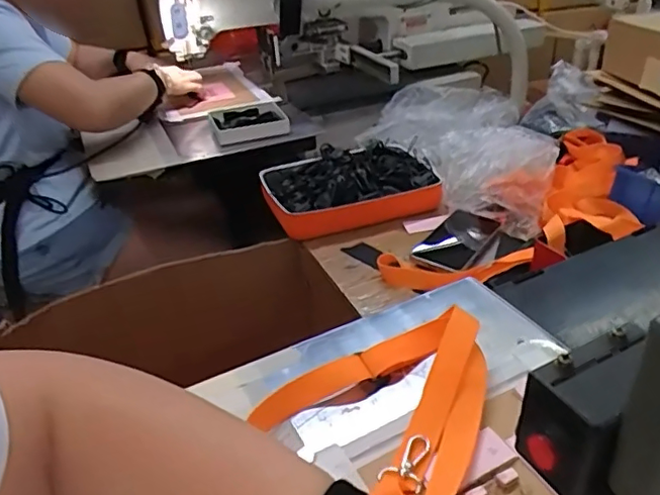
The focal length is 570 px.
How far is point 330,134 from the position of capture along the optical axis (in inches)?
42.13

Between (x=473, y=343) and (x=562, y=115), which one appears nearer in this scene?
(x=473, y=343)

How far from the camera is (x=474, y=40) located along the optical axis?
132.6cm

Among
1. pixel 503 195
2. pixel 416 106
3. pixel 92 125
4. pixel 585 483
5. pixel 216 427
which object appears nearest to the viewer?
pixel 585 483

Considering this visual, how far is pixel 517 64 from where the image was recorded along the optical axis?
1.16m

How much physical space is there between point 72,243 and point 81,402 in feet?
2.84

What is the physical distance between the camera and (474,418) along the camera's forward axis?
0.42m

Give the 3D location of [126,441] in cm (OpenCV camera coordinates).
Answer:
(-10.8, 10.4, 31.4)

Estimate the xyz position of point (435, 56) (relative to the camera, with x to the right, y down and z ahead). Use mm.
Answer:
(246, -447, 1328)

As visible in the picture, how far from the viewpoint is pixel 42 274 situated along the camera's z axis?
3.709ft

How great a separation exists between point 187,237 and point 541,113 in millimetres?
738

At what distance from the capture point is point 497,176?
85.2 centimetres

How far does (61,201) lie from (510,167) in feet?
2.71

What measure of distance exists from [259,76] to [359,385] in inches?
40.61

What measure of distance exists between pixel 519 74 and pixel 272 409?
942 mm

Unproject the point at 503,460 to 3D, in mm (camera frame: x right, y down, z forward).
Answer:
(124, 151, 401)

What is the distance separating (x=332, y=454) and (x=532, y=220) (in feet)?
1.76

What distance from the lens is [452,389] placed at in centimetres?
43.4

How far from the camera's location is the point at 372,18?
4.216 ft

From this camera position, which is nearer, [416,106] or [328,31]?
[416,106]

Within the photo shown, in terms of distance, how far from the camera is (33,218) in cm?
108.9

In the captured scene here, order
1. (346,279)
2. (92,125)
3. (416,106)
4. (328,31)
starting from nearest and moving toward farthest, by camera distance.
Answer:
(346,279), (92,125), (416,106), (328,31)
